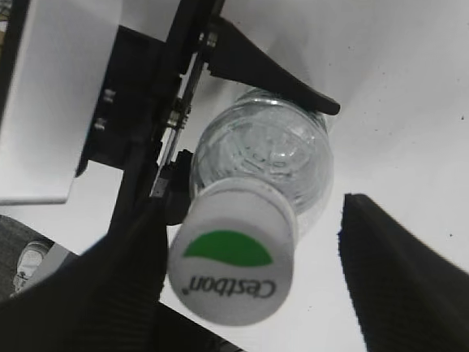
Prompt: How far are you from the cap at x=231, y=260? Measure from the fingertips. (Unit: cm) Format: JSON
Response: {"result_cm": 2.9}

